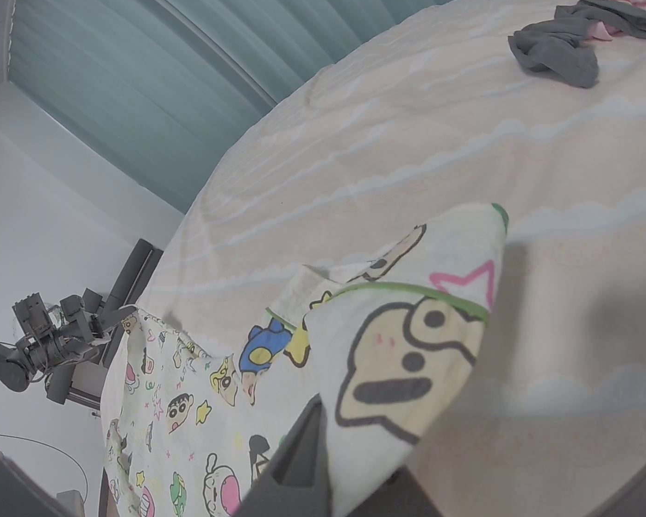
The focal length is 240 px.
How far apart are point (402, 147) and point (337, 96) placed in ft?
1.009

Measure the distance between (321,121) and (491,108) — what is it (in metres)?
0.285

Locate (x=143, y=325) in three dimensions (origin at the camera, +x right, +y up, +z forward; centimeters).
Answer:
(-30.6, -11.0, 34.1)

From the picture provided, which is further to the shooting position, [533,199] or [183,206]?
[183,206]

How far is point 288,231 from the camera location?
23.9 cm

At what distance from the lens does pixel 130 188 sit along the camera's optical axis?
1.894 meters

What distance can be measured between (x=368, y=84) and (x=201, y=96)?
1411mm

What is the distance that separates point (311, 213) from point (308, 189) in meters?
0.047

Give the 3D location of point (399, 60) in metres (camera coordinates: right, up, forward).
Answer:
(0.122, 0.322, 0.315)

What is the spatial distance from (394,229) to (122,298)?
7.975ft

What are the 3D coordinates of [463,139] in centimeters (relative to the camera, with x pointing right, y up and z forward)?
(10.0, 8.7, 14.7)

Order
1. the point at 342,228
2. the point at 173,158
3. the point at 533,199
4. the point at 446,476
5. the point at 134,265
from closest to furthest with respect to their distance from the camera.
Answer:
the point at 446,476
the point at 533,199
the point at 342,228
the point at 173,158
the point at 134,265

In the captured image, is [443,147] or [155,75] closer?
[443,147]

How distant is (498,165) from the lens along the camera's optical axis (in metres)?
0.119

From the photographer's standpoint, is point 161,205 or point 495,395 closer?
point 495,395

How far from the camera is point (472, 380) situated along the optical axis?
0.074m

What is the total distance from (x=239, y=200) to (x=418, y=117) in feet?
1.150

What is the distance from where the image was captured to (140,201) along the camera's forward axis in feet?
6.446

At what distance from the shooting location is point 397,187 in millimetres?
167

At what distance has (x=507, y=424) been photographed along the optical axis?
0.059 metres

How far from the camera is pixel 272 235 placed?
26.0 centimetres

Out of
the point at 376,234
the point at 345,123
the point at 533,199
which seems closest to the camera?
the point at 533,199

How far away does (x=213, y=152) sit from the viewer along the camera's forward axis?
159.4 cm
